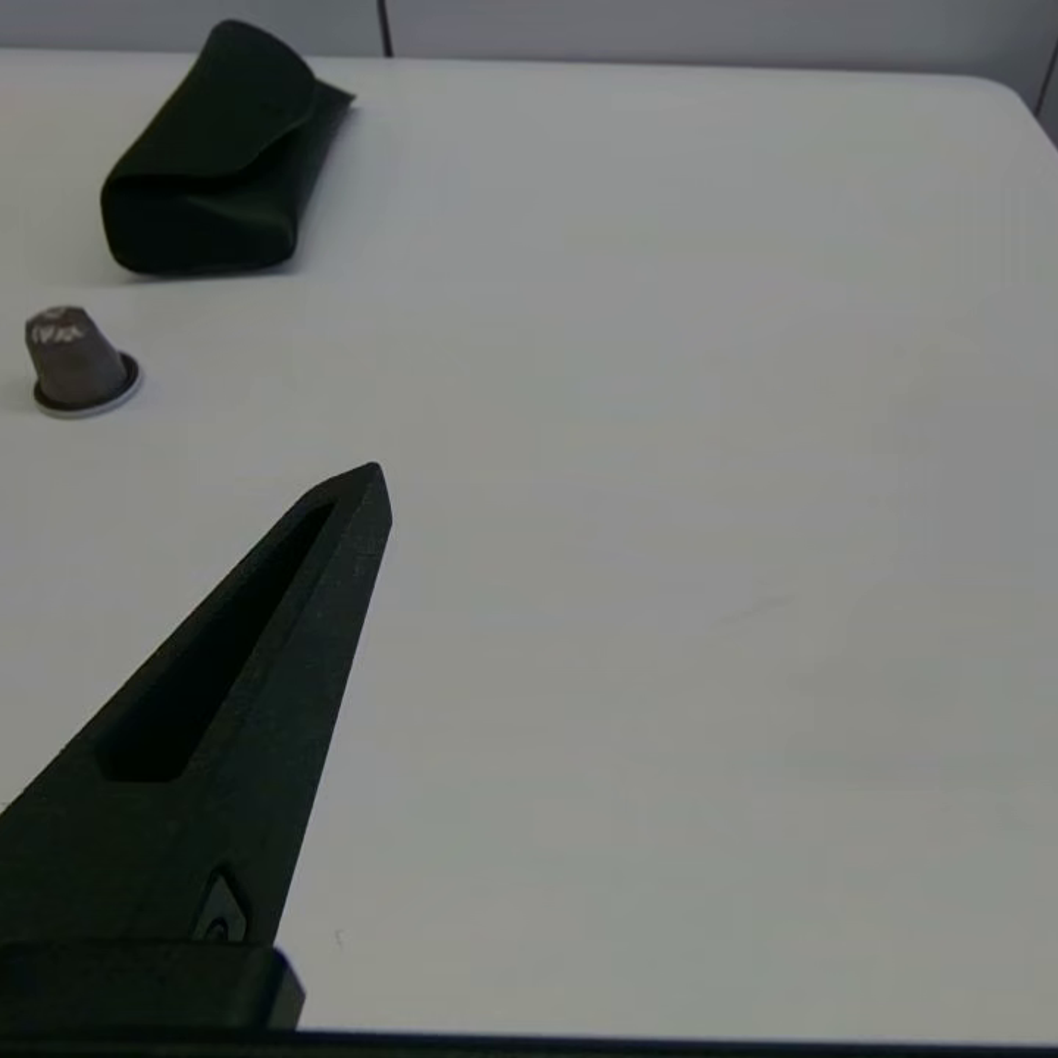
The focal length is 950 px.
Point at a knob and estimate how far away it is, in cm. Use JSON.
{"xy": [75, 362], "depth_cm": 31.4}
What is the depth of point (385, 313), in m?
0.374
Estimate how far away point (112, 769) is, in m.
0.080
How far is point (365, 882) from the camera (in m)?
0.215
